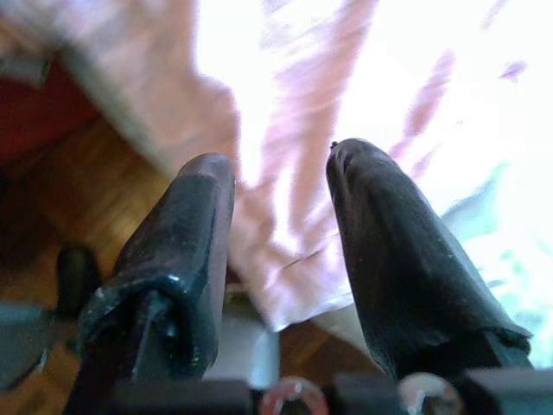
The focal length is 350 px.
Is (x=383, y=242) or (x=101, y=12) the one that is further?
(x=101, y=12)

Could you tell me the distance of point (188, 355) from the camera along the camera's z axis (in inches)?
2.53

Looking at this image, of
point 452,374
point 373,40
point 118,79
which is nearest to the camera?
point 452,374

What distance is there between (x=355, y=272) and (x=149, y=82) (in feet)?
0.595

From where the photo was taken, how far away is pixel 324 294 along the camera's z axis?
226 millimetres

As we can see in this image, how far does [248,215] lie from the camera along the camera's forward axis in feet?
0.739

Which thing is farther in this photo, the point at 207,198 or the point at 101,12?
the point at 101,12

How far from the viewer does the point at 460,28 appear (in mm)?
177

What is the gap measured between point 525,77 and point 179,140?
0.672 ft

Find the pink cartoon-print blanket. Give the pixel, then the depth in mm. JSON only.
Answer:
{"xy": [286, 199], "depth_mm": 206}

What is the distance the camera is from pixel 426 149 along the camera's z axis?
189 millimetres

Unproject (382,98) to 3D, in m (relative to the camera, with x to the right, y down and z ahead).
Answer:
(0.057, -0.056, 0.180)

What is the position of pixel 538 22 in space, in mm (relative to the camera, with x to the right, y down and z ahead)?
(141, -97, 181)

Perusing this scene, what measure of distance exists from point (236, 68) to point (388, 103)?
3.23 inches

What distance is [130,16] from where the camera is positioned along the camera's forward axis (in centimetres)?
18.3

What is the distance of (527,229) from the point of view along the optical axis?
0.697ft

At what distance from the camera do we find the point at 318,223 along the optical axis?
0.205 meters

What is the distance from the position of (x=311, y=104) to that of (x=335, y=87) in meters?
0.015
